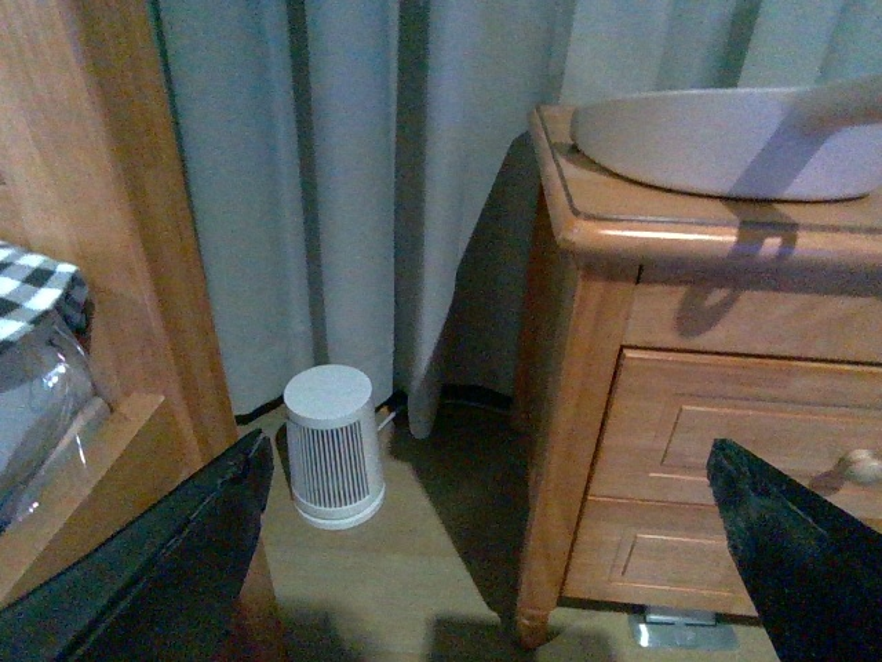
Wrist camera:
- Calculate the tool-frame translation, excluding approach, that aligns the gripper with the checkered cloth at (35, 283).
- Left by 212 millimeters, down by 43 millimeters.
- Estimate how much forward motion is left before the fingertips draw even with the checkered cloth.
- Approx. 173 millimeters.
